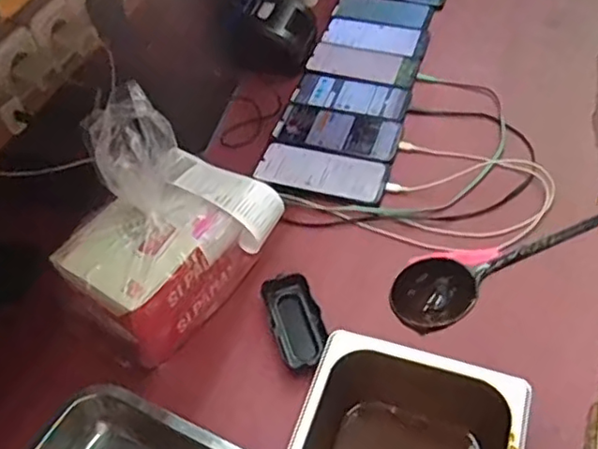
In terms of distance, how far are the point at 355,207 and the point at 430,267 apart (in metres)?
0.408

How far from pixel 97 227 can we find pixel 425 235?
1.194ft

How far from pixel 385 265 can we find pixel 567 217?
235mm

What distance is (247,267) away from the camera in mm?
727

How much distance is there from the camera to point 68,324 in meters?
0.678

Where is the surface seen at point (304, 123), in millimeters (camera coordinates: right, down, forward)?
(8, -141, 872)

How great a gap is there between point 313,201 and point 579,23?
0.563 metres

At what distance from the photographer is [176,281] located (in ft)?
1.941

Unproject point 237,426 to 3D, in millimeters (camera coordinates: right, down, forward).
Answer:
(-59, 196, 608)

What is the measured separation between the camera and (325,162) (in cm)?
81.2

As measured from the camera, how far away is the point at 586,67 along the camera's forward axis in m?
0.938

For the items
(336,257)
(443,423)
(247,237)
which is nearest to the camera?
(443,423)

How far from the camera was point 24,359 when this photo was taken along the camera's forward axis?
2.157 ft

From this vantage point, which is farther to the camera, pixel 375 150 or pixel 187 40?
pixel 187 40

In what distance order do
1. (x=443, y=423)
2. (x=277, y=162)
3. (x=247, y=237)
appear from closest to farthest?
(x=443, y=423), (x=247, y=237), (x=277, y=162)

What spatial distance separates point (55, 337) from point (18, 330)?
39 millimetres

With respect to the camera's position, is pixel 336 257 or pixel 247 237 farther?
pixel 336 257

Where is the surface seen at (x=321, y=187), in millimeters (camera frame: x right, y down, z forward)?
(29, -47, 790)

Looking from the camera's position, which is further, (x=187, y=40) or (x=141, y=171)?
(x=187, y=40)

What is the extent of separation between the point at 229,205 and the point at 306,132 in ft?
0.917

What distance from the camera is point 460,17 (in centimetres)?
104.7

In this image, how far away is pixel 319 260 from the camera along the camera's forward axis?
733 millimetres

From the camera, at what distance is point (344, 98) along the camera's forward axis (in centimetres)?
90.4
